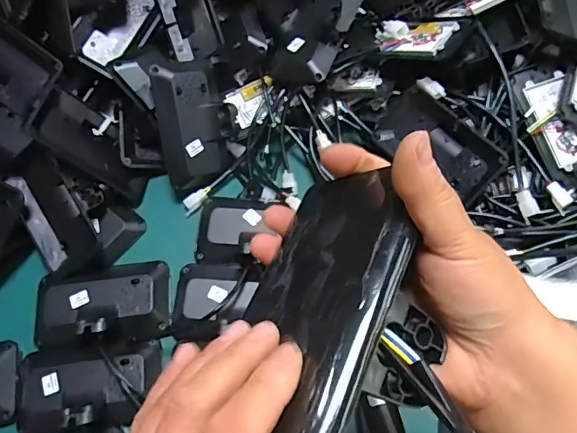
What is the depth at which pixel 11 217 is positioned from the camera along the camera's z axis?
24.21 inches

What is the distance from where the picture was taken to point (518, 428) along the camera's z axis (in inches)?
8.70

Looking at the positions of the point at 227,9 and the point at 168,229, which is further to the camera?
the point at 227,9

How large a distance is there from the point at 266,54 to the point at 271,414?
561mm

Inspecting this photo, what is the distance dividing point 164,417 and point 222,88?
572mm

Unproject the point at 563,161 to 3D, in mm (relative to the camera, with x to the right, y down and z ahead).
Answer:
(337, -67, 602)

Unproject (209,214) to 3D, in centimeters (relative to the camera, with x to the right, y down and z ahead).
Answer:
(-10.2, -0.3, 63.4)

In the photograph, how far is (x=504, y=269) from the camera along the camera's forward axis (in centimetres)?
21.9

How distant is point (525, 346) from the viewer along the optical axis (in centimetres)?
21.5

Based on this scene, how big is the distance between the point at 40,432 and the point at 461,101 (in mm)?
634

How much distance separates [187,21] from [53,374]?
49.9cm

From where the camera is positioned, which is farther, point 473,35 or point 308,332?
point 473,35

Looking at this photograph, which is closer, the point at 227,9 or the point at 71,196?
the point at 71,196

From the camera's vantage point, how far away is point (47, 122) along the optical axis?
60.5 cm

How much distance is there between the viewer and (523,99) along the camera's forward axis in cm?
61.7

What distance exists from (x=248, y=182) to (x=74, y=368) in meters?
0.309

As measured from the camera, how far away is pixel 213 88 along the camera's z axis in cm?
64.3

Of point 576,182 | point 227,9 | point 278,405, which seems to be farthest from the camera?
point 227,9

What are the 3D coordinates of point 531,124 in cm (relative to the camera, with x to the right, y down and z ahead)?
(30.3, -11.4, 61.3)

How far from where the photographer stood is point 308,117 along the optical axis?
2.138 ft

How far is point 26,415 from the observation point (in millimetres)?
540

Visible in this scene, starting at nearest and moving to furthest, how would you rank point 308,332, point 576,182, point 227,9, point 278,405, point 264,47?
point 278,405
point 308,332
point 576,182
point 264,47
point 227,9

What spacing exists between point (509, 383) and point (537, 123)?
0.484 meters
